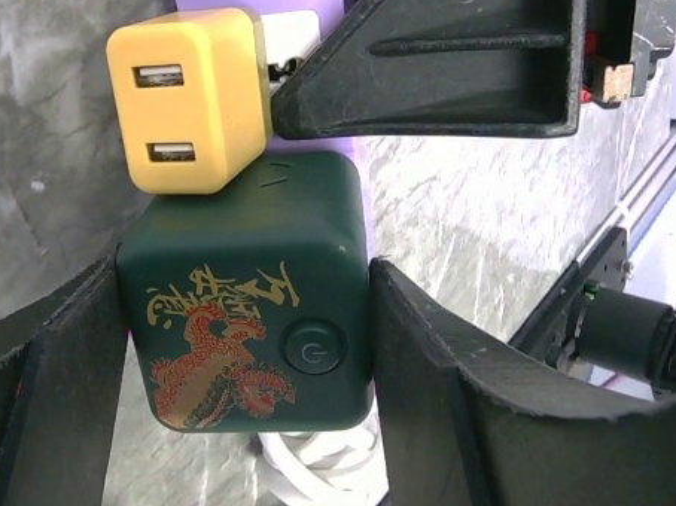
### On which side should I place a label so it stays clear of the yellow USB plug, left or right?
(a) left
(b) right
b

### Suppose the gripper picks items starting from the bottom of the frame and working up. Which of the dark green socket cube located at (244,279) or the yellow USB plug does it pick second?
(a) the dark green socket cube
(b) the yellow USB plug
b

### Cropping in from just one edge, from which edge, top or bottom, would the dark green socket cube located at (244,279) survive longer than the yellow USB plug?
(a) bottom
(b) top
b

